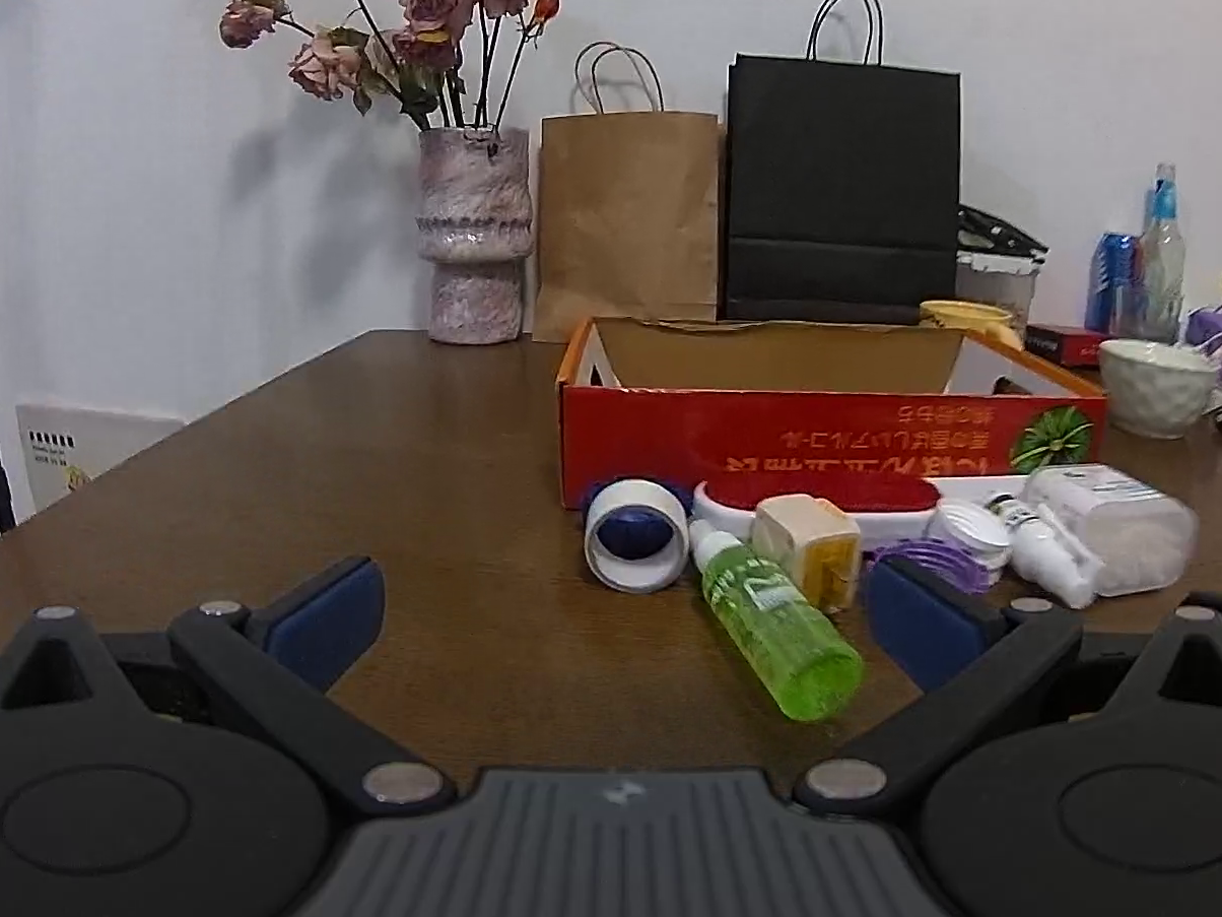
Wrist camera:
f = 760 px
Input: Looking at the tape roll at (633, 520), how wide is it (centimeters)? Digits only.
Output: 5
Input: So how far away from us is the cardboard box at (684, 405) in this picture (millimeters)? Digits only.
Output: 397
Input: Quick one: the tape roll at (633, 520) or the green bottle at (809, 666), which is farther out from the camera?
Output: tape roll
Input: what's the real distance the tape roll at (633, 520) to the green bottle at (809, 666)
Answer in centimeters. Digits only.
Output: 12
